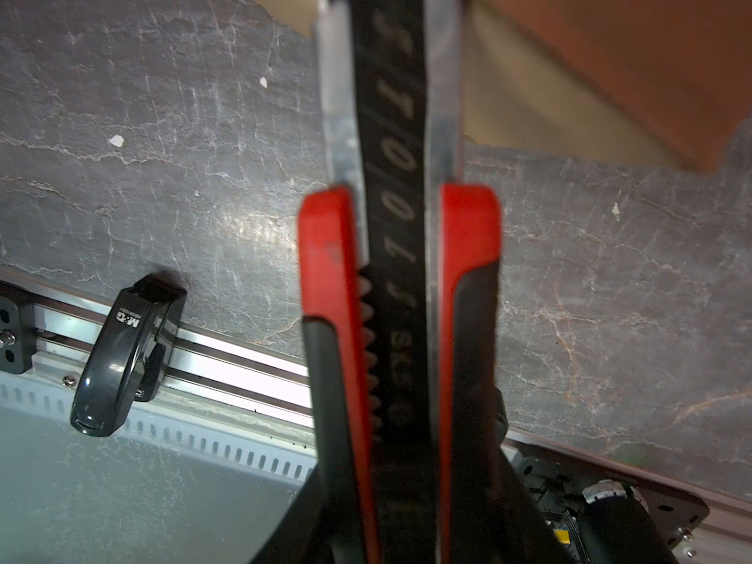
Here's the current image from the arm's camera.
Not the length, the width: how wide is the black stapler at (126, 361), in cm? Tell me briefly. Maybe 5.3 centimetres.
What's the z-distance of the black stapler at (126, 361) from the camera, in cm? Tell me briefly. Roughly 20.8 centimetres from the viewpoint.
